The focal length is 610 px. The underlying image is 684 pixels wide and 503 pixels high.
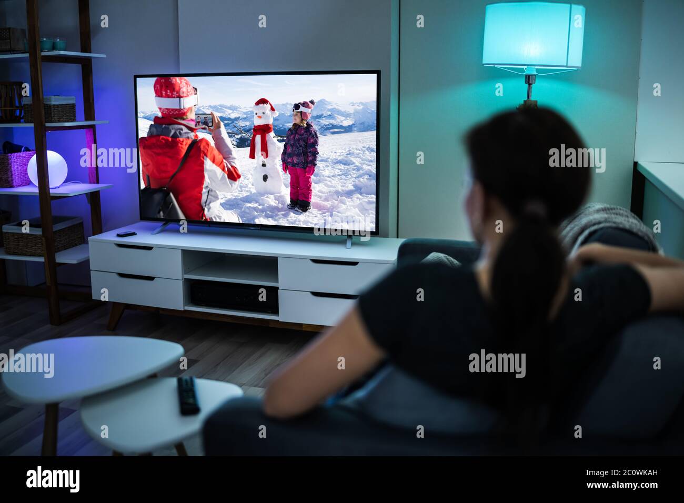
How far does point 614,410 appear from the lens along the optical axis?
1.08m

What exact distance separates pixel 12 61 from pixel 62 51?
29.6 inches

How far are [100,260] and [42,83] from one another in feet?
3.40

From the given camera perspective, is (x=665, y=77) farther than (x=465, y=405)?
Yes

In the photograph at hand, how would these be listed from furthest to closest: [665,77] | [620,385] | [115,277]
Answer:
[115,277], [665,77], [620,385]

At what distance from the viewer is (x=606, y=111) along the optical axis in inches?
119

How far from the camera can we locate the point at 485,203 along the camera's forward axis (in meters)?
0.95

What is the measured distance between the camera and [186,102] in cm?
339

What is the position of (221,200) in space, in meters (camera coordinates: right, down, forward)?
(-0.68, -0.29, 3.46)

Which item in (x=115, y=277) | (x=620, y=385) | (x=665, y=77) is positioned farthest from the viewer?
(x=115, y=277)

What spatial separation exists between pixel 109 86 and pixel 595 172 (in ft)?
9.67

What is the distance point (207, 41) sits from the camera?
3.55 m

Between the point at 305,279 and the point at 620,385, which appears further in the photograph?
the point at 305,279

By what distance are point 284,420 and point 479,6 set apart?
8.53 feet

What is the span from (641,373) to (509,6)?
2095 mm

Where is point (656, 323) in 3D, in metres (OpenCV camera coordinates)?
(0.55, 0.13, 1.07)

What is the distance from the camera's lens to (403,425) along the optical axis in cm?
113

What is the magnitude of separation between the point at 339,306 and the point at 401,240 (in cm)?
58

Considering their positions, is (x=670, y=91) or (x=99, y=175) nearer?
(x=670, y=91)

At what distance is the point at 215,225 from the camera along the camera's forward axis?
3.51 meters

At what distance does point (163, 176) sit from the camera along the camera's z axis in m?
3.54

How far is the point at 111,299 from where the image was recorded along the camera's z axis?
11.6 ft

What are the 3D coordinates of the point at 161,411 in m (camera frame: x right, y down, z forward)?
(-0.48, 0.43, 1.63)
